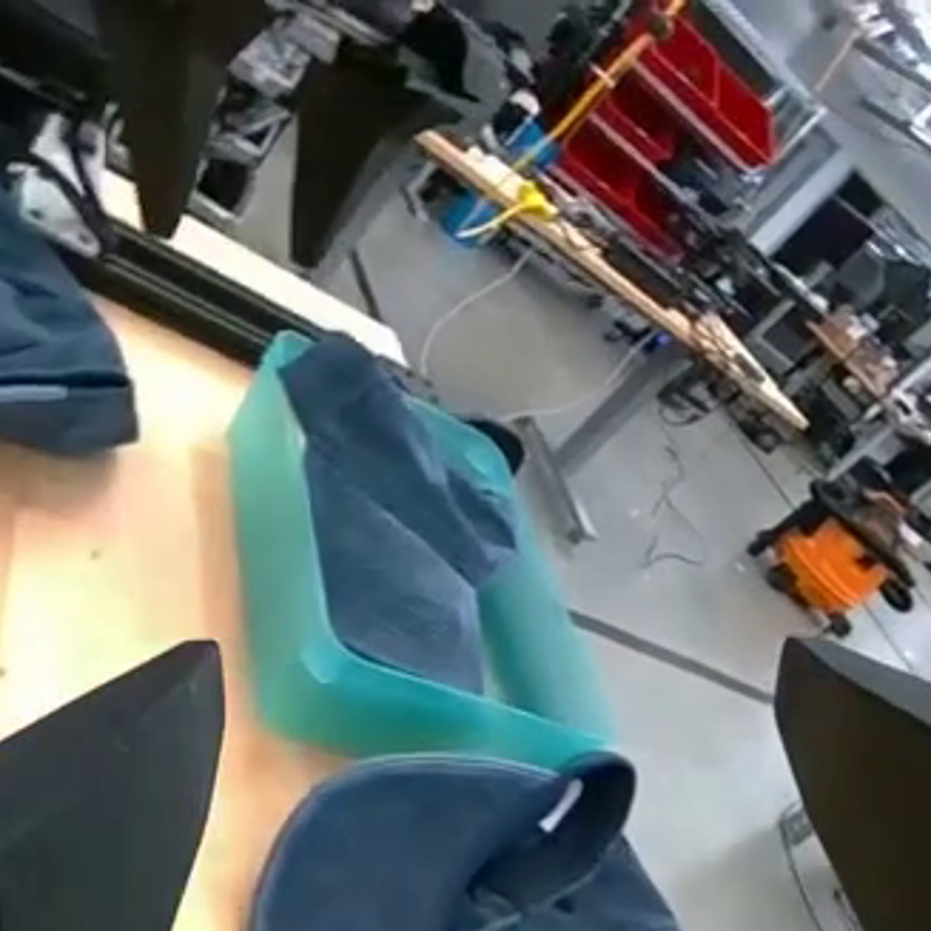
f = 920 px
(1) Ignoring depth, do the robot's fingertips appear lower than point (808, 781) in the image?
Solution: No.
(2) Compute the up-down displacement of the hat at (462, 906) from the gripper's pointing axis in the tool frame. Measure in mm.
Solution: Down 238 mm.
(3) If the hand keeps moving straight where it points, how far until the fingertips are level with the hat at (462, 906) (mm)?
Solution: 214 mm.
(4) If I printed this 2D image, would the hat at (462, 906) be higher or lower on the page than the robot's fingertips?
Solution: Lower.
